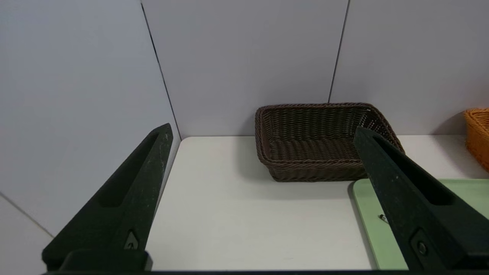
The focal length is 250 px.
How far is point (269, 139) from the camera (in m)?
0.65
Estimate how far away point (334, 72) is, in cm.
56.2
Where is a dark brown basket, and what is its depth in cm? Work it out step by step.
Location: (304, 132)
Edge pixels: (328, 103), (330, 180)
Apparent size = √((330 - 328)² + (180 - 103)²) = 77 px
Actual size ≈ 19.1 cm
Distance = focal length · actual size / apparent size = 250 · 19.1 / 77 = 62.0 cm
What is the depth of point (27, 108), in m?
0.25
